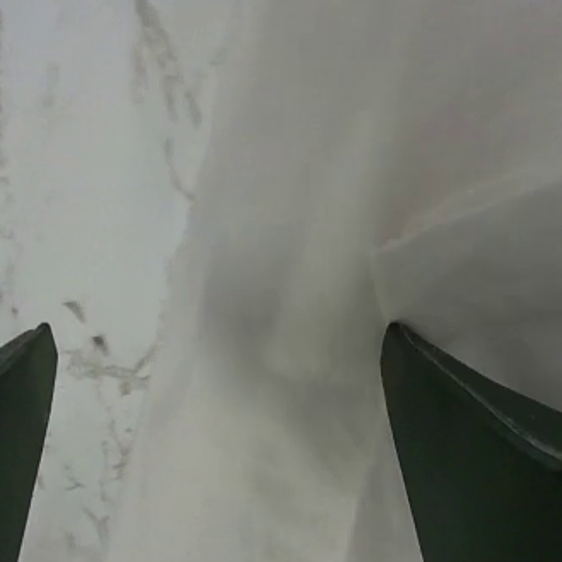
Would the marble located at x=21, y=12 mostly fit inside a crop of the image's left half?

yes

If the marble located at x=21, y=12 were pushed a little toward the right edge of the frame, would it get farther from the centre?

no

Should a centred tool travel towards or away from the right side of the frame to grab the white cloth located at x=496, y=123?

towards

